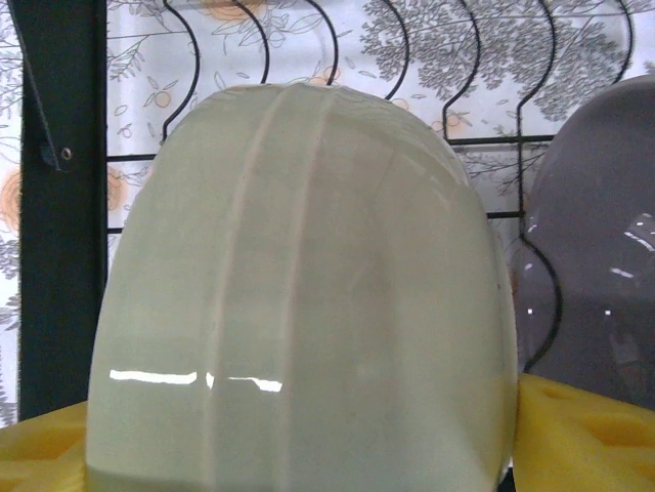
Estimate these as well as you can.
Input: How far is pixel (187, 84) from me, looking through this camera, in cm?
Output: 22.8 centimetres
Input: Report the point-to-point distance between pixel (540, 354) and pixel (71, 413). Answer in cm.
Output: 20.2 centimetres
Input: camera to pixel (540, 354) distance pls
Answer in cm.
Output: 20.1 centimetres
